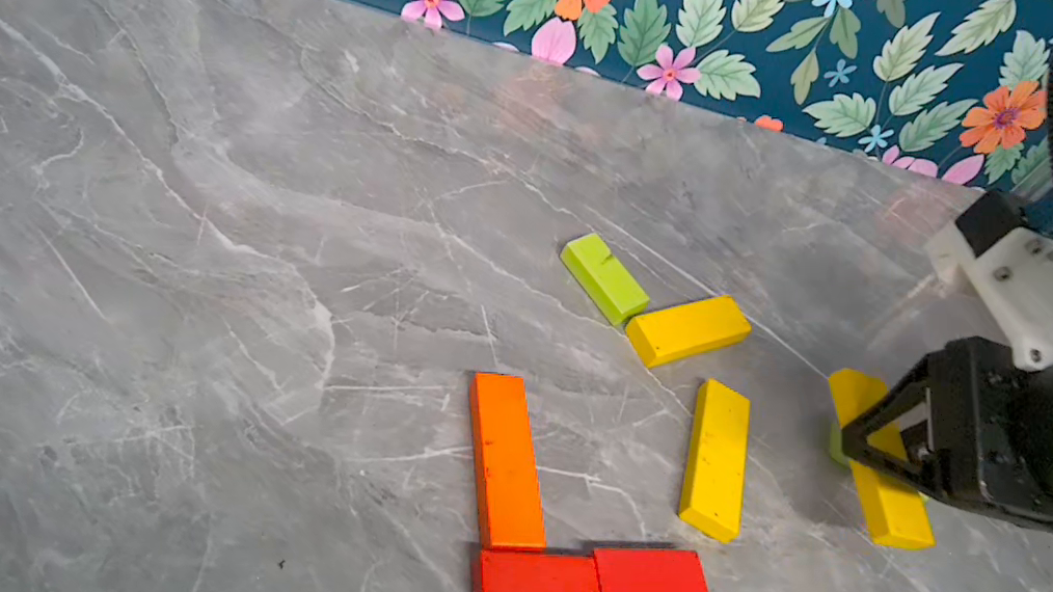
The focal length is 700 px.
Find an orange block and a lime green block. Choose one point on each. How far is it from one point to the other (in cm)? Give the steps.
Orange block: at (507, 472), depth ≈ 35.3 cm
Lime green block: at (597, 269), depth ≈ 46.9 cm
Difference across the image ≈ 11.1 cm
Depth difference = 46.9 - 35.3 = 11.6 cm
Straight-line distance = √(difference across the image² + depth difference²) = √(11.1² + 11.6²) = 16.1 cm
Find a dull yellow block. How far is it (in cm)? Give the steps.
Position in the image: (714, 467)
Edges: (706, 534), (730, 389)
Span in the image = √((730 - 706)² + (534 - 389)²) = 147 px
Real span ≈ 8.8 cm
Depth = focal length · real span / span in the image = 700 · 8.8 / 147 = 41.9 cm
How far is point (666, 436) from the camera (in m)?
0.42
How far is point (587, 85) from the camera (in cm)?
64.2
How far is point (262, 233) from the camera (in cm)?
41.2
